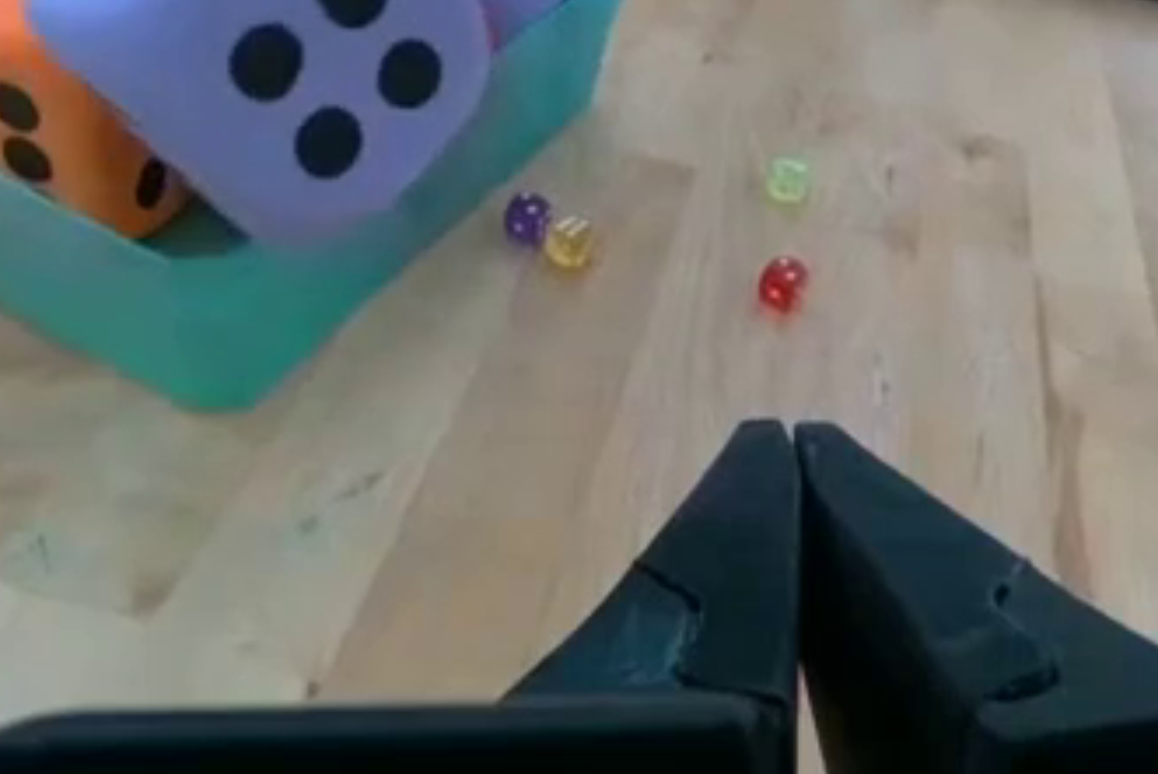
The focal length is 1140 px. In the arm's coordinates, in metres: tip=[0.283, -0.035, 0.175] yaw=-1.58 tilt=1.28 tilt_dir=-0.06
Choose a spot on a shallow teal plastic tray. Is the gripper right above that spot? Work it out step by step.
Shallow teal plastic tray: pixel (222, 323)
Where the gripper would land: below the image
Gap right in the image ≈ -0.114 m
Gap up in the image ≈ 0.162 m
Image right, in the arm's axes = (cos(yaw), sin(yaw)) = (cos(-1.58), sin(-1.58)) = (-0.009, -1.000)
Image up, in the arm's axes = (-sin(yaw), cos(yaw)) = (1.000, -0.009)
Move = gap right * image right + gap up * image up = -0.114 * (-0.009, -1.000) + 0.162 * (1.000, -0.009) = (0.163, 0.113) m
Goal = tip + move = (0.283, -0.035) + (0.163, 0.113) = (0.446, 0.078) m
Distance to move = sqrt(0.163^2 + 0.113^2) = 0.198 m
Lined up (within 0.02 m)? 0.198 >= 0.02, so no
